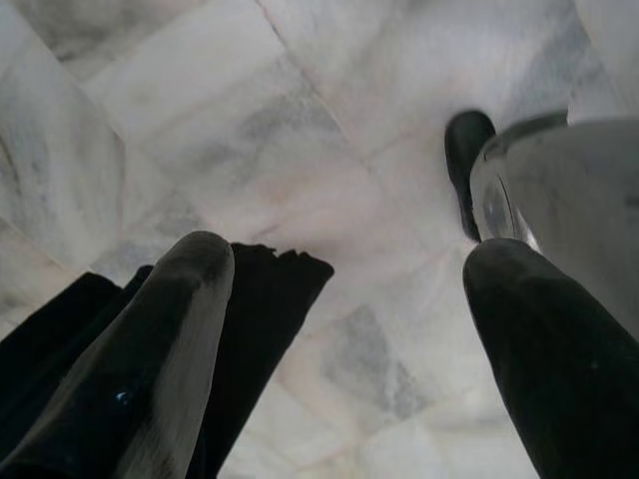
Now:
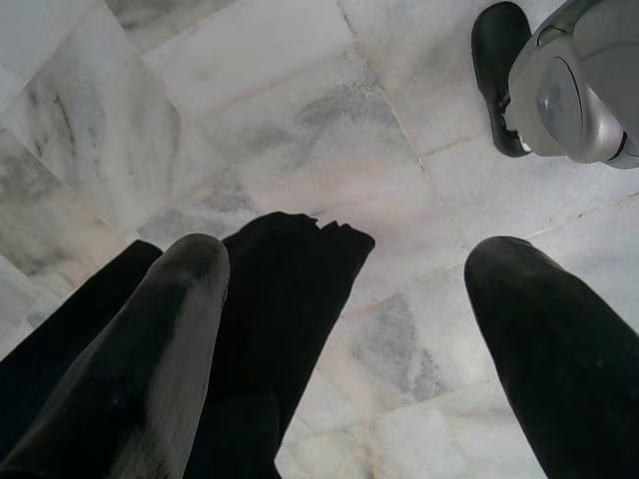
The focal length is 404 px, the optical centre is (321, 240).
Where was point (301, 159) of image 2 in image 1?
[248, 173]
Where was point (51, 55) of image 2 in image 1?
out of view
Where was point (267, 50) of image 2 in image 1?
[202, 68]
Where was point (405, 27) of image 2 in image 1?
[333, 33]
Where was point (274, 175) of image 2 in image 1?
[223, 193]
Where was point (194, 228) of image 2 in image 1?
[148, 257]
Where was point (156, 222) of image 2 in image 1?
[109, 255]
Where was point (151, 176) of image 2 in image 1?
[100, 207]
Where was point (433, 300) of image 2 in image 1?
[400, 307]
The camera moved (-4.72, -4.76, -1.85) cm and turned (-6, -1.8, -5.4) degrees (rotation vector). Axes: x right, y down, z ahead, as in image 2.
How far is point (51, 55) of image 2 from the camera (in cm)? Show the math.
In image 1: out of view, so can't triangulate
Estimated depth ≈ 62.1 cm
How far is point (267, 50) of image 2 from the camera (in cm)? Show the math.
In image 1: (202, 68)
Lens distortion: small
Corrected for the turn = (202, 68) rotated by (6, 1.8, 5.4) degrees = (229, 7)
Shift in y = 7 - 50 = -43 px
Pixels from centre = 7 - 240 = -233 px
Depth = (focal length * move down - pixels from centre * move ahead) / shift = (404 * (-4.76) - (-233) * (-1.85)) / (-43) = (-1923.04 - 431.05) / (-43) = -2354.09 / (-43) = 54.7 cm
